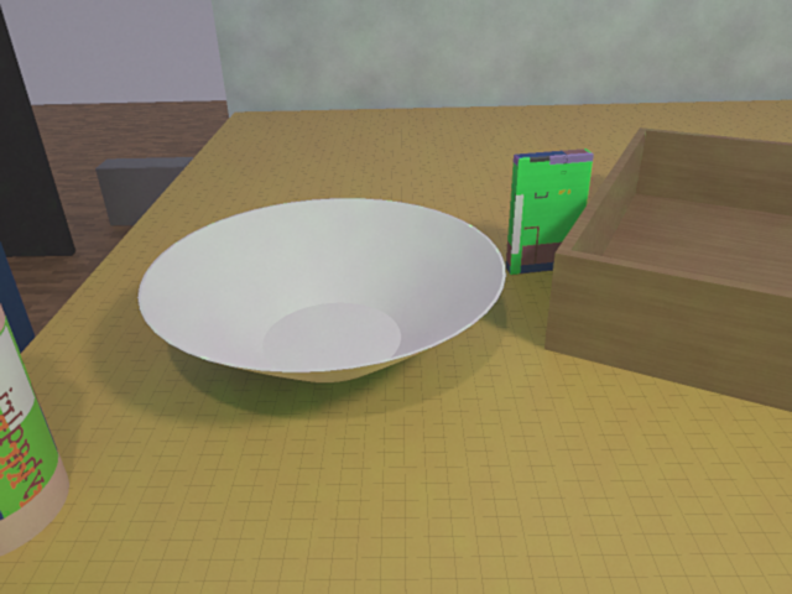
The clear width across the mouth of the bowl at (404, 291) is 17.1 centimeters.
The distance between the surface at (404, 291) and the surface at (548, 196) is 10.3 centimeters.
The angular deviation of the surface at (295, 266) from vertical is 49°.
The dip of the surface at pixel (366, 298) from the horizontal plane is 39°.
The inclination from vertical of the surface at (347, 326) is 90°.
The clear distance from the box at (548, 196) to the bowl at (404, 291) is 3.9 centimeters.
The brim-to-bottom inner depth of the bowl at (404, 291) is 4.3 centimeters.
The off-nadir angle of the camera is 60°.
